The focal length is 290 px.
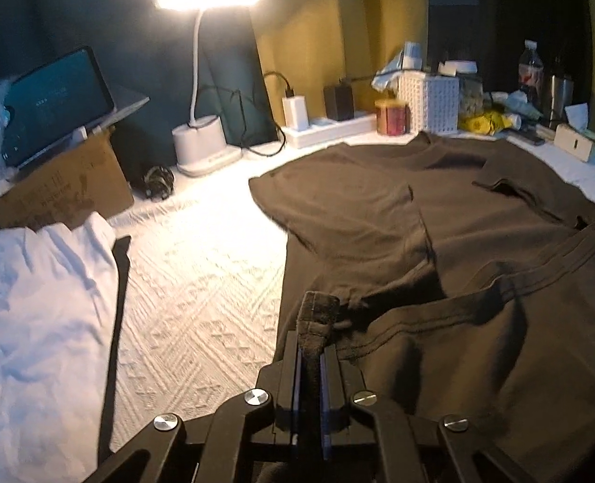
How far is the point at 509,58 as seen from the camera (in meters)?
0.497

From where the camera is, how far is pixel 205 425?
0.063 meters

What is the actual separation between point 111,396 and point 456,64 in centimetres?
67.0

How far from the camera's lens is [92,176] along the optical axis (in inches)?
12.98

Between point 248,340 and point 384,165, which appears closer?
point 248,340

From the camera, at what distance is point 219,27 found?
372 mm

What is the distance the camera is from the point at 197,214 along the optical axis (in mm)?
345

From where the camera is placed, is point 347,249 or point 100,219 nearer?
point 347,249

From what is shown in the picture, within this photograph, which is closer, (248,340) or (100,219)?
(248,340)

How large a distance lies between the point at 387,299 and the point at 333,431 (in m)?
0.140

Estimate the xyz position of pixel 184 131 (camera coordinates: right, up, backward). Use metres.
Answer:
(-0.189, 0.187, -0.439)

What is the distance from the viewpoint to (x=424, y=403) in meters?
0.136

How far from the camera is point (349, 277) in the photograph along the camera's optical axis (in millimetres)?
216

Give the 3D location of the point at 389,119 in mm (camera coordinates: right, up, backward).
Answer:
(161, 222, -471)

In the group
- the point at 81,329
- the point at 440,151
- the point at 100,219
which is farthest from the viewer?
the point at 440,151

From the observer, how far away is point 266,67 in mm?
445

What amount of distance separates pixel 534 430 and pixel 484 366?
0.190 ft

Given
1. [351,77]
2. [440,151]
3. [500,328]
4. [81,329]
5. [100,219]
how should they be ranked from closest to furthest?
[500,328] < [81,329] < [100,219] < [440,151] < [351,77]

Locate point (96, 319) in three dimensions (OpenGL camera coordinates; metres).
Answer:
(-0.177, -0.063, -0.203)

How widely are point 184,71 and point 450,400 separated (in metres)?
0.538

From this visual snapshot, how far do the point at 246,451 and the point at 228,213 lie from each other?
30.2 cm

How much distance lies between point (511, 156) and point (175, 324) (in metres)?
0.501

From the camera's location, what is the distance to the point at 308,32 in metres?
0.410
